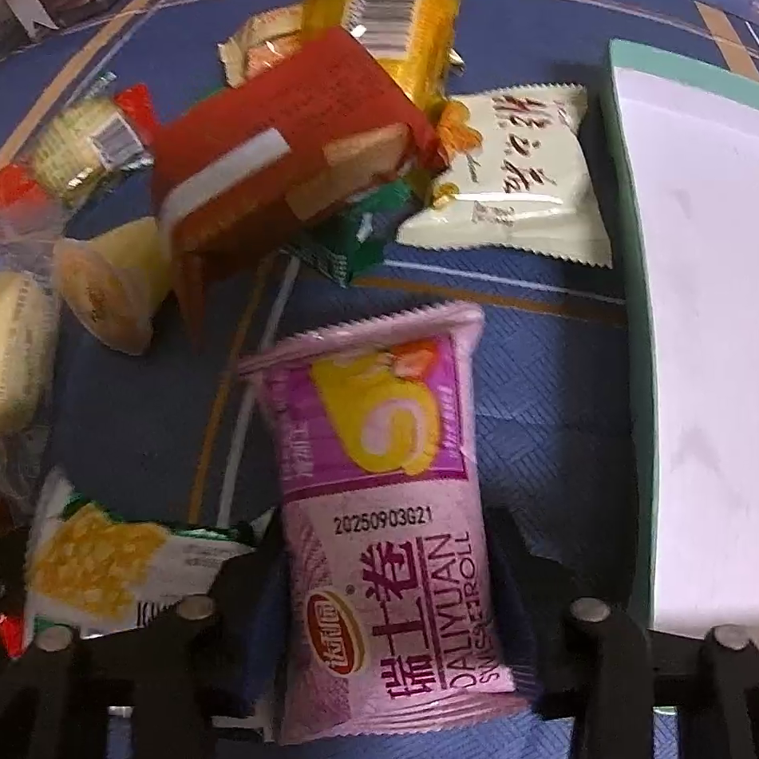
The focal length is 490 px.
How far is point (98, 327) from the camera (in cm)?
14.8
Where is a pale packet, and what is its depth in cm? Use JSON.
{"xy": [510, 179], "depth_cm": 14.4}
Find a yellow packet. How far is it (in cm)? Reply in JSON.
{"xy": [391, 10], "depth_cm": 12.7}
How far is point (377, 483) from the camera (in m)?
0.097
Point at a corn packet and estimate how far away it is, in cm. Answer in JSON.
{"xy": [99, 566], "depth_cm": 10.2}
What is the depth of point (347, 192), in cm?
11.0
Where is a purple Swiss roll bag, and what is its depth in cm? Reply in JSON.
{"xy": [386, 509], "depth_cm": 9.5}
